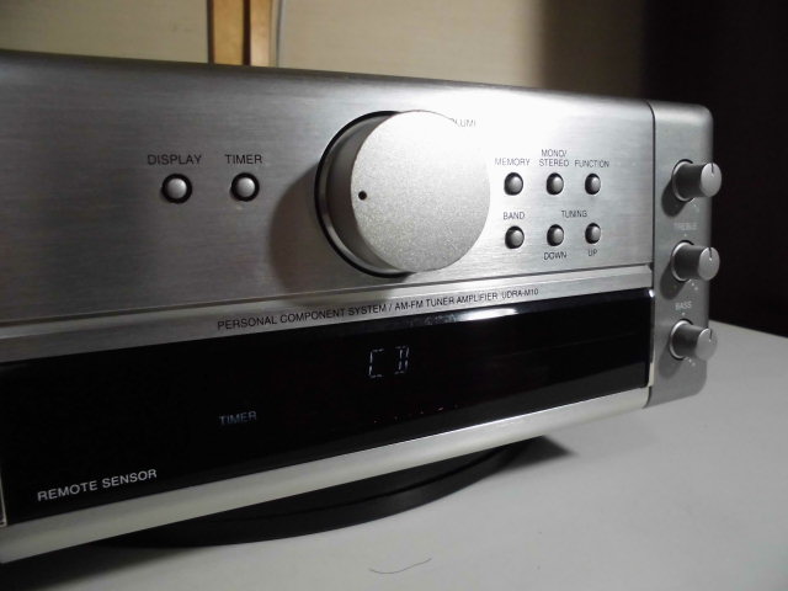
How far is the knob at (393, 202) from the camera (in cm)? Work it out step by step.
Edge pixels: (317, 192), (490, 192)
True span ≈ 3.9 cm
Span in pixels = 490 − 317 = 173 px
Focal length ≈ 590 px
Depth = focal length × true span / span in pixels = 590 × 3.9 / 173 = 13.3 cm
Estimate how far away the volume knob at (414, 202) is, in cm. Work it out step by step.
Edge pixels: (317, 192), (490, 192)
True span ≈ 3.9 cm
Span in pixels = 490 − 317 = 173 px
Depth = focal length × true span / span in pixels = 590 × 3.9 / 173 = 13.3 cm
